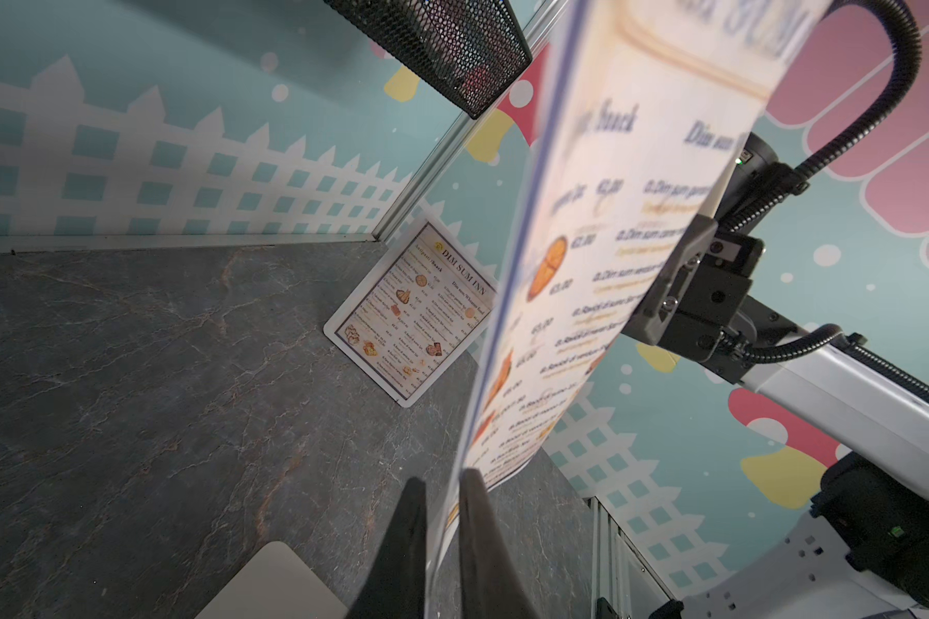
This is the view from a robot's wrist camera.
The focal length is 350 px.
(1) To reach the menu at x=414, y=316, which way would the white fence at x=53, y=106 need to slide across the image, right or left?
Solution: right
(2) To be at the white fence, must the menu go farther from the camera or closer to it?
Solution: closer
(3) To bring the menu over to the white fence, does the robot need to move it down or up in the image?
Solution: up
